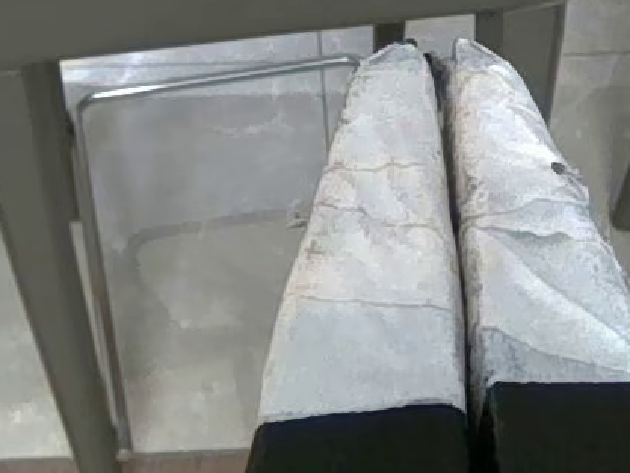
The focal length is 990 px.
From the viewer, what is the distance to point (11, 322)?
3.517 ft

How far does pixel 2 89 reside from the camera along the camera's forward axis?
546 millimetres

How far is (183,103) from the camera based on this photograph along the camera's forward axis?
51.31 inches

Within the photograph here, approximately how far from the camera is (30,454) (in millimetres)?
970

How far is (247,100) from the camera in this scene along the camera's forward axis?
51.54 inches

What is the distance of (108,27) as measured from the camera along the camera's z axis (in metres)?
0.527

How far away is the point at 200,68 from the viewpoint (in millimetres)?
1354

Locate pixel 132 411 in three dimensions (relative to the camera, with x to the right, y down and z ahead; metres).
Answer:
(-0.180, 0.170, 1.000)

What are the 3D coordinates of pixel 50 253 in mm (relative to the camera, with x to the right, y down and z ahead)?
(-169, 9, 639)

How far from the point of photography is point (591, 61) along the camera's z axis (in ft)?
4.469

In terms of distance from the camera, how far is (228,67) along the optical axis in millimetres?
1355
